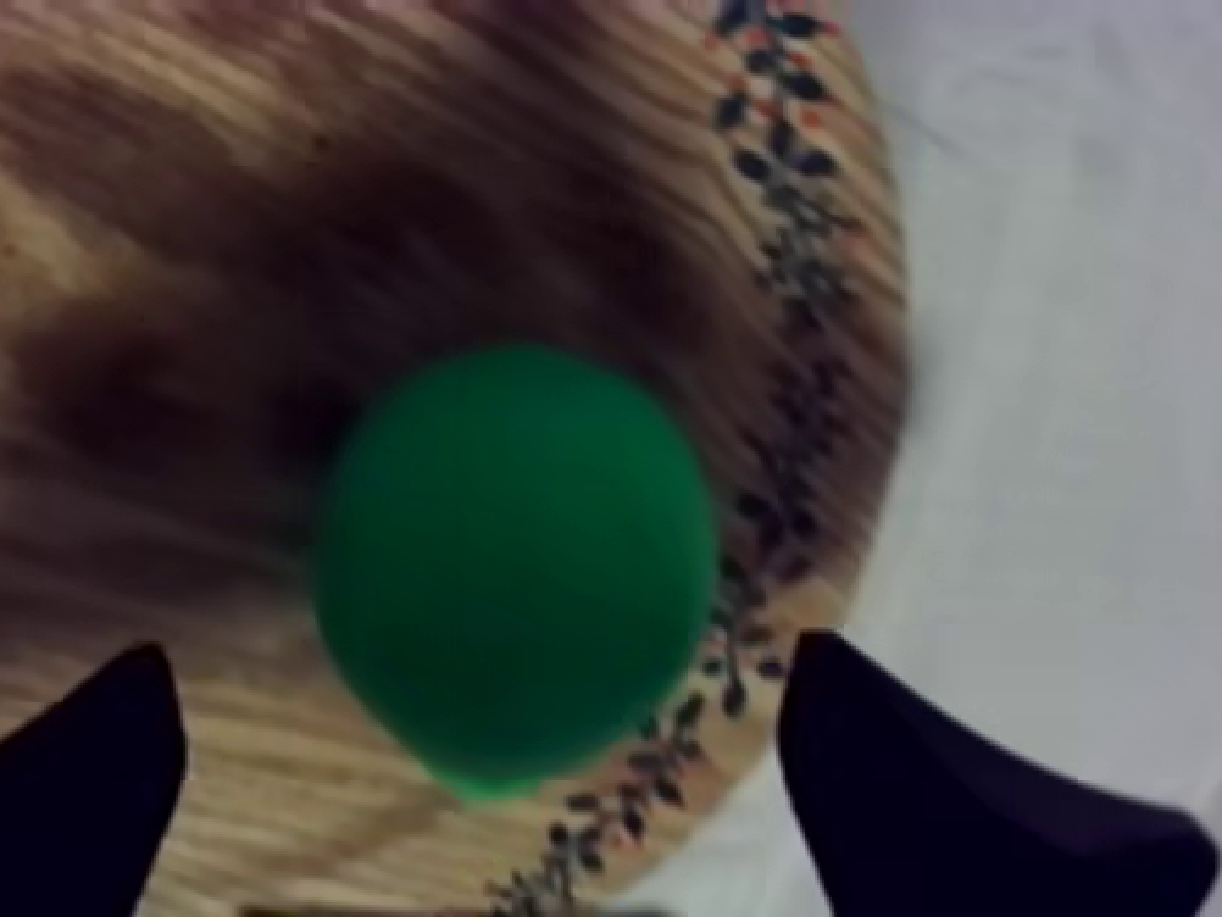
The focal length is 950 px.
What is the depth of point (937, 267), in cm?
17.0
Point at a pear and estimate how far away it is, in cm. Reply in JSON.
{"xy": [508, 567], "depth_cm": 12.2}
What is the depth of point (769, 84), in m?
0.15
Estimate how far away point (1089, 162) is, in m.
0.17
